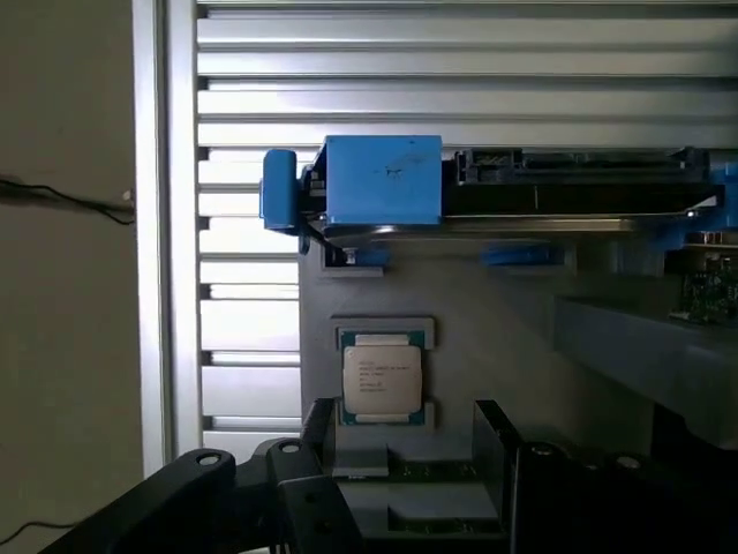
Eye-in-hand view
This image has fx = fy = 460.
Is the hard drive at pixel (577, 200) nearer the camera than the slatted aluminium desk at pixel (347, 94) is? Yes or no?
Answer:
Yes
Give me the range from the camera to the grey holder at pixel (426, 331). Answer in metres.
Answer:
Close to 0.244 metres.
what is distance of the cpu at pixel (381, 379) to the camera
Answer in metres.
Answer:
Around 0.242 metres.
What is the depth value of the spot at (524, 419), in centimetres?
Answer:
25.7 centimetres, roughly.
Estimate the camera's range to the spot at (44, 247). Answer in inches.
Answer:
It's 43.3 inches away.
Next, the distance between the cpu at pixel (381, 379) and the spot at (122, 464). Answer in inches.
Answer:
roughly 45.4 inches
